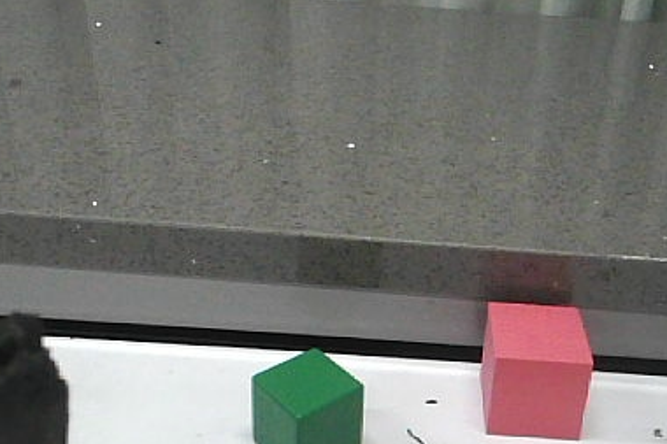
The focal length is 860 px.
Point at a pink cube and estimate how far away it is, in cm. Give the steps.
Position in the image: (536, 374)
Opposite edges: (532, 436), (541, 307)
Apparent span = sqrt((541 - 532)**2 + (436 - 307)**2) = 129 px
Actual span ~ 8.1 cm
Depth = focal length * actual span / apparent span = 860 * 8.1 / 129 = 54.0 cm
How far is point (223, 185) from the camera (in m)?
0.626
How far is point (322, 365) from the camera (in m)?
0.515
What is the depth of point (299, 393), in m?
0.494
